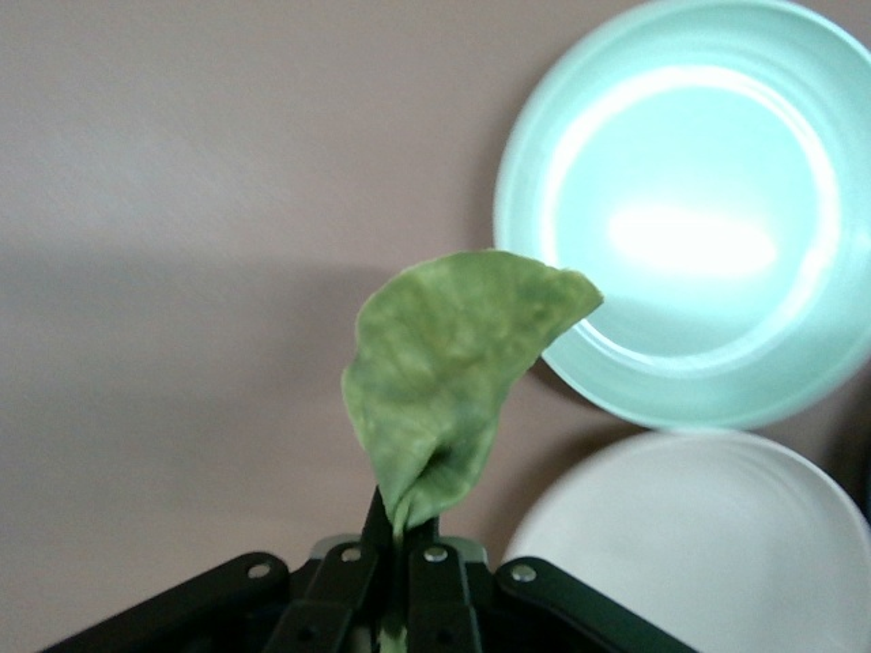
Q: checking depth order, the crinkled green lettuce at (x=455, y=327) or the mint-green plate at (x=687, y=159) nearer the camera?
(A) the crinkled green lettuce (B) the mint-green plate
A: A
